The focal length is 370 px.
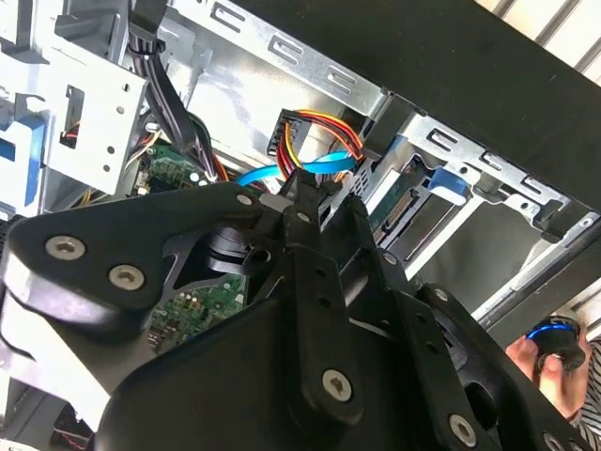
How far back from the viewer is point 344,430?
0.194 ft

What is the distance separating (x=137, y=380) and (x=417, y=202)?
0.151 meters

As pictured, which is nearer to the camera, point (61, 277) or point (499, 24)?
point (61, 277)

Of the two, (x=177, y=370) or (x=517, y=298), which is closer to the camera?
(x=177, y=370)

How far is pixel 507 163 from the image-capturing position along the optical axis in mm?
148

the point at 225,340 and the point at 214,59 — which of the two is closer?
the point at 225,340

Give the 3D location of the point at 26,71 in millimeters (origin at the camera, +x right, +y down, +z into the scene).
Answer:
(-106, -59, 144)

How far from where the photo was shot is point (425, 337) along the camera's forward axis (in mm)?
86

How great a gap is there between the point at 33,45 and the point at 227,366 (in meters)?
0.153

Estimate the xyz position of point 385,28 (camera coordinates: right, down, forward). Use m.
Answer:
(0.028, -0.064, 0.121)

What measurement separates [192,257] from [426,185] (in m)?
0.119

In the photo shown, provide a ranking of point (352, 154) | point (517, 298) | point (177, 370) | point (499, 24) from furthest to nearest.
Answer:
1. point (352, 154)
2. point (517, 298)
3. point (499, 24)
4. point (177, 370)

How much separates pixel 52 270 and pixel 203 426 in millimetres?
37

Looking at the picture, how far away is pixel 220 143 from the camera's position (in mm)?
332

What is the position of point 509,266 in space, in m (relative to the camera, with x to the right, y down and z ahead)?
(0.112, 0.023, 0.197)

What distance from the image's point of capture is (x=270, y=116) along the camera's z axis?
0.317 m

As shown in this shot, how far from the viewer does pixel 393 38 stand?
123mm

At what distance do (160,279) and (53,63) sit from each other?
0.413ft

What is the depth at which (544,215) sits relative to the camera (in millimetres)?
167

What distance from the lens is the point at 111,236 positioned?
7.6cm

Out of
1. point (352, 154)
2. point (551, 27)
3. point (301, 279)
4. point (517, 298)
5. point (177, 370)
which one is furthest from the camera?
point (551, 27)

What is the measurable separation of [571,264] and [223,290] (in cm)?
32.2

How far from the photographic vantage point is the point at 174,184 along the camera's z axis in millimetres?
339
